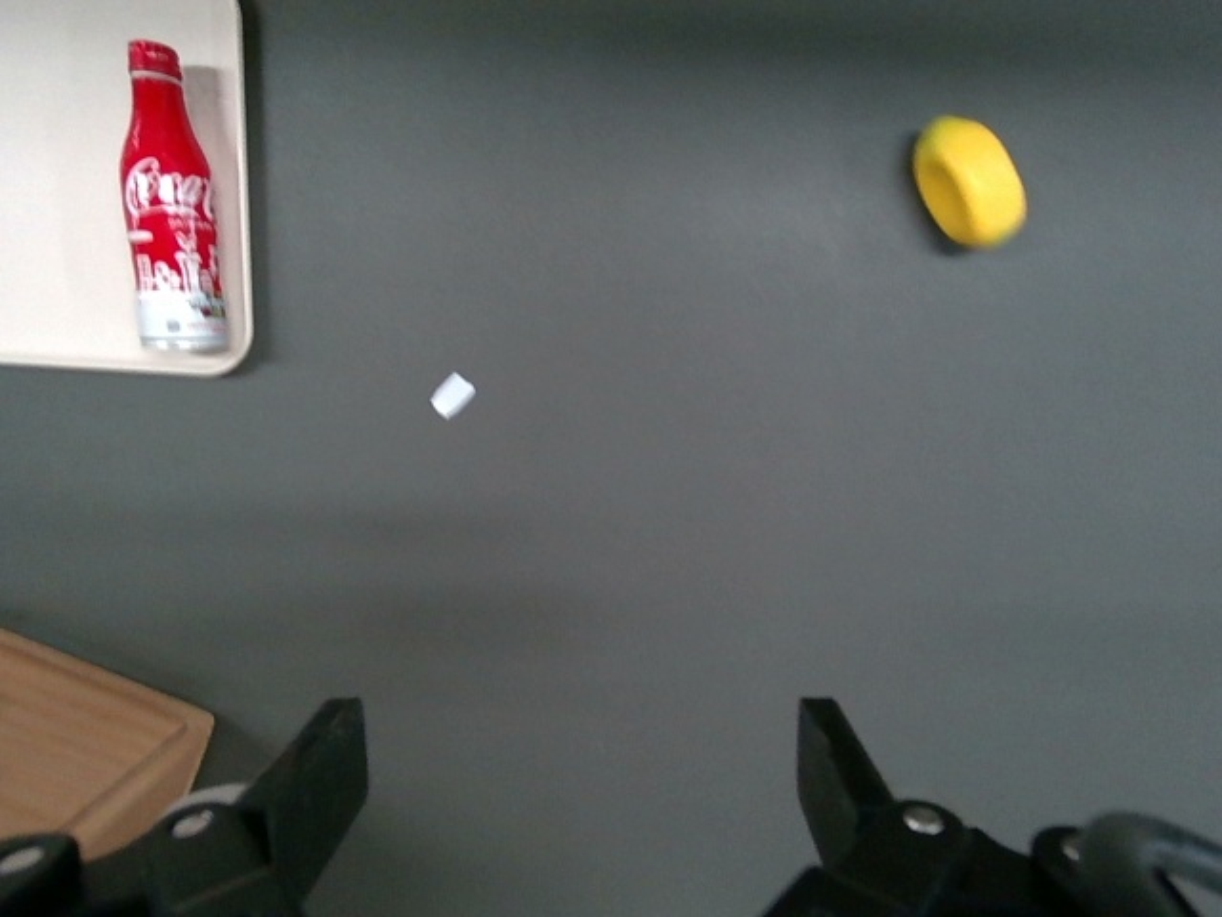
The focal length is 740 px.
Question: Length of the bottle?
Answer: 18.8 centimeters

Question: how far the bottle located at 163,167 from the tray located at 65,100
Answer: 11.2 centimeters

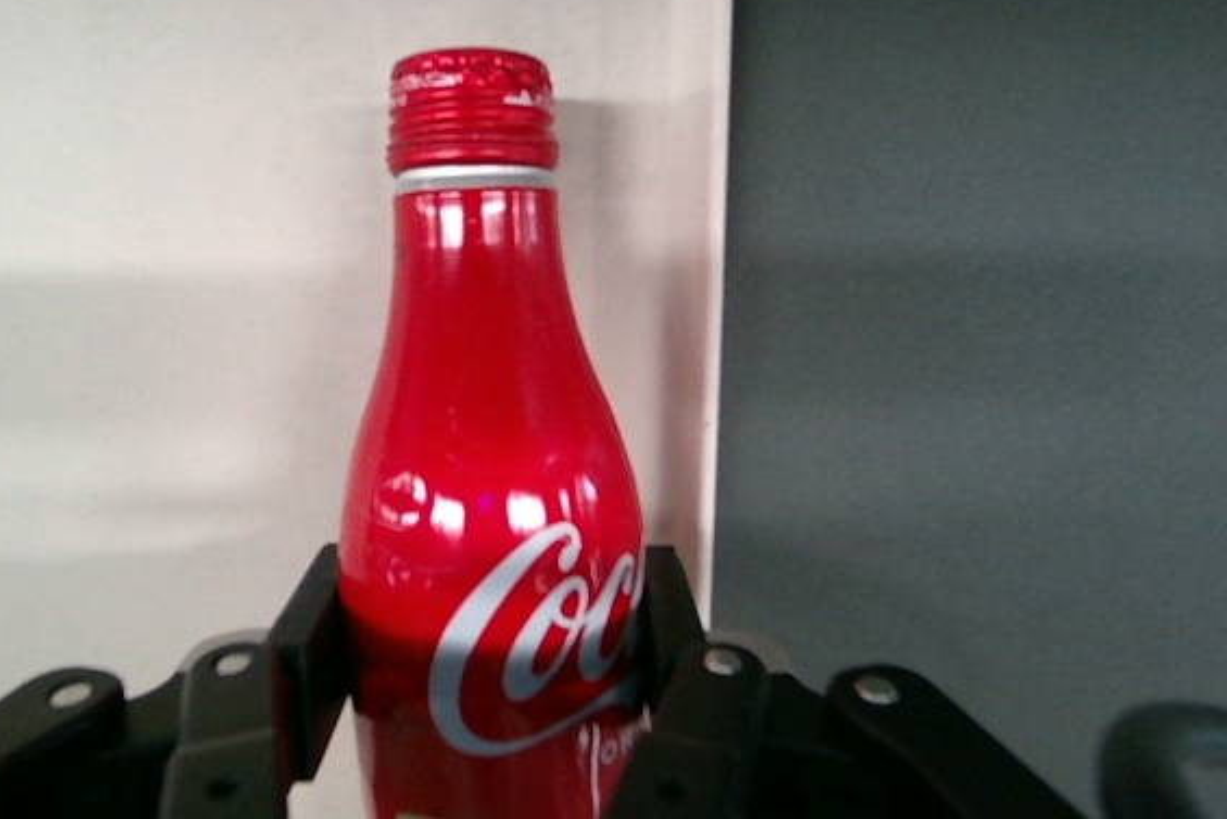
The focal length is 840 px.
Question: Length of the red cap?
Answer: 2.5 centimeters

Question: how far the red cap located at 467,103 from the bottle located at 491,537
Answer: 6.5 centimeters

